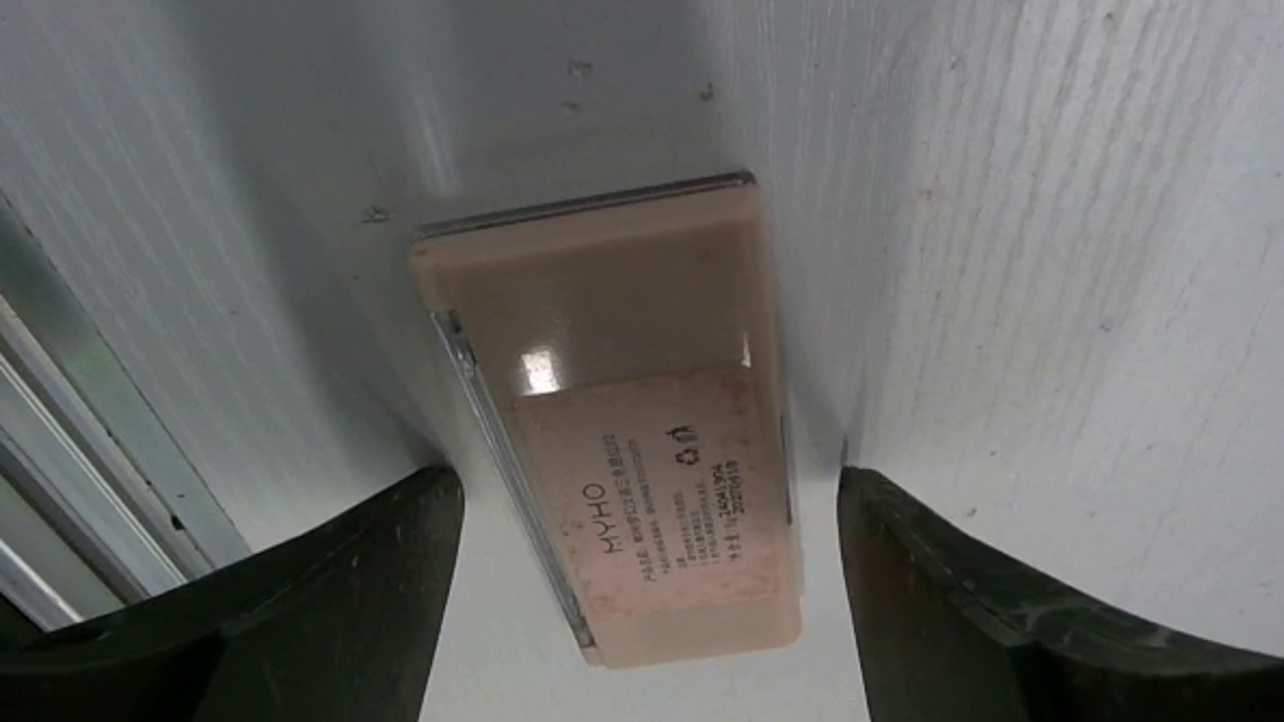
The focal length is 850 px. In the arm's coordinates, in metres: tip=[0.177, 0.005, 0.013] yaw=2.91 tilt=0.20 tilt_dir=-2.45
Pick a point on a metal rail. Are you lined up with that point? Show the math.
Metal rail: at (87, 489)
Going straight down, the gripper lands at: (644, 484)
Error right in the picture ≈ -0.104 m
Error up in the picture ≈ -0.007 m
Picture right, in the arm's axes = (cos(yaw), sin(yaw)) = (cos(2.91), sin(2.91)) = (-0.973, 0.230)
Picture up, in the arm's axes = (-sin(yaw), cos(yaw)) = (-0.230, -0.973)
Move = error right · picture right + error up · picture up = -0.104 · (-0.973, 0.230) + (-0.007) · (-0.230, -0.973) = (0.103, -0.017) m
Target = tip + move = (0.177, 0.005) + (0.103, -0.017) = (0.280, -0.012) m
Distance to move = √(0.103² + (-0.017)²) = 0.104 m
Lined up (within 0.02 m)? 0.104 ≥ 0.02, so no
